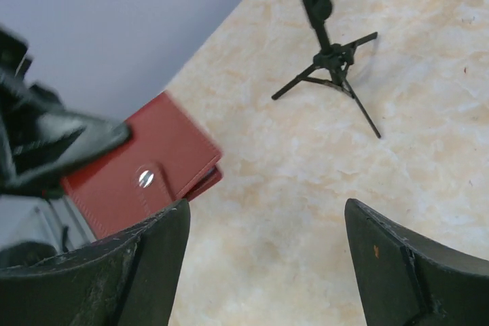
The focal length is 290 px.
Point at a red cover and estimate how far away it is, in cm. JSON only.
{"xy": [166, 159], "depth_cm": 20.7}
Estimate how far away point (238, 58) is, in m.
0.574
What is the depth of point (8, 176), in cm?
19.8
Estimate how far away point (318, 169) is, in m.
0.389
